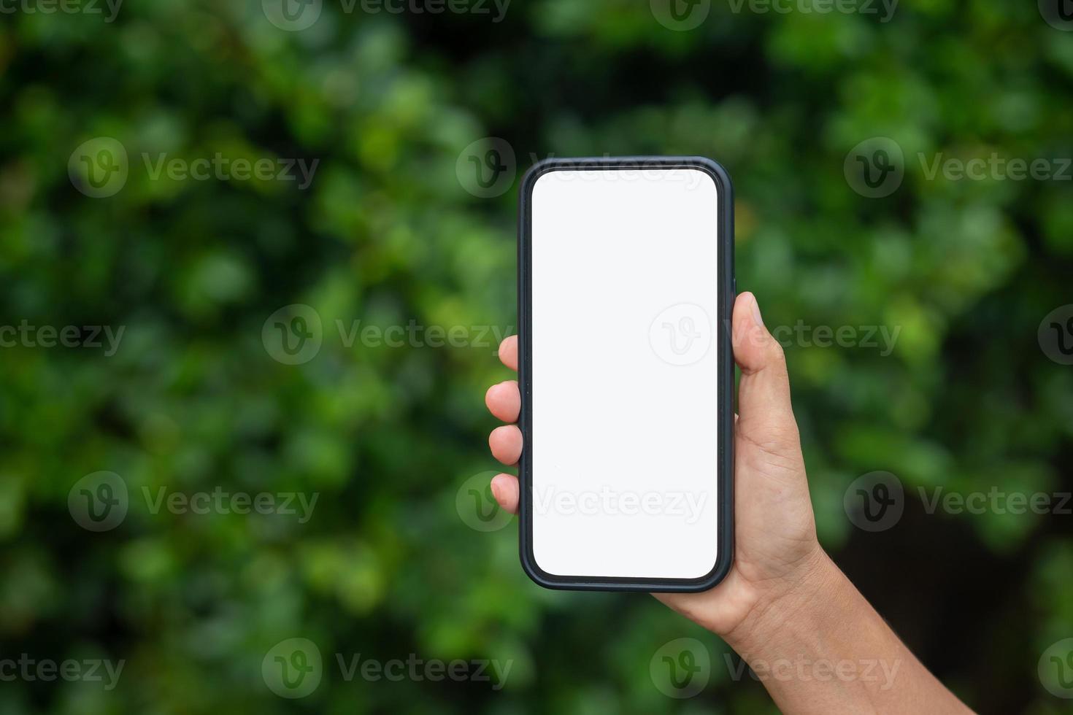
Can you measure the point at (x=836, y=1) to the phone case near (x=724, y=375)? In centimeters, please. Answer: It's about 21.6 cm.
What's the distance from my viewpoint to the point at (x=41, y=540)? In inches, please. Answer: 21.7 in.
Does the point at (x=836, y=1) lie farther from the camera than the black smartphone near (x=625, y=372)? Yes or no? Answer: Yes.
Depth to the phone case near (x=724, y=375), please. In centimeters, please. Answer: Roughly 40.7 cm from the viewpoint.
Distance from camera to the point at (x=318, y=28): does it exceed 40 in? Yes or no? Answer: No.
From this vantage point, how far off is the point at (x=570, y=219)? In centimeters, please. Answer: Maybe 41.3 cm.
